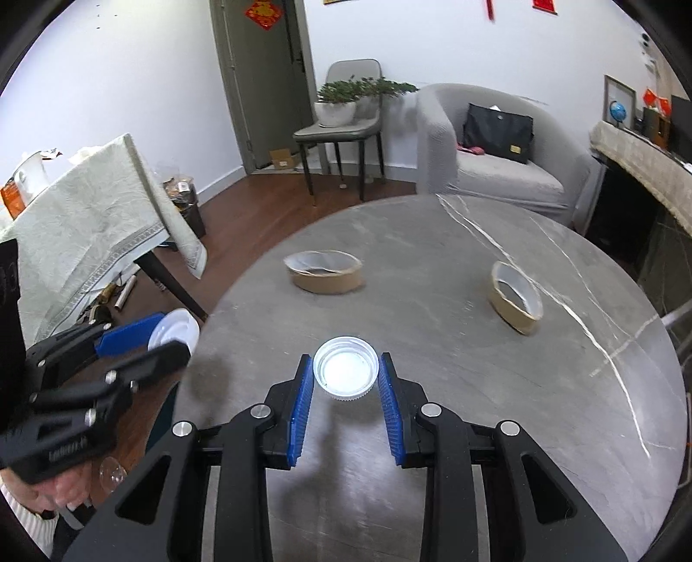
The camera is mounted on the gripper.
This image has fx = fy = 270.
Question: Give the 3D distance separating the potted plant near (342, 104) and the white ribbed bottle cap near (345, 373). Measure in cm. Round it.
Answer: 135

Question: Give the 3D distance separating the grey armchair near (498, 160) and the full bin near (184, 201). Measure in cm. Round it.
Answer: 163

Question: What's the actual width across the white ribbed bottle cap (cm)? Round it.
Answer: 3

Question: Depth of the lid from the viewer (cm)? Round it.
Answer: 14

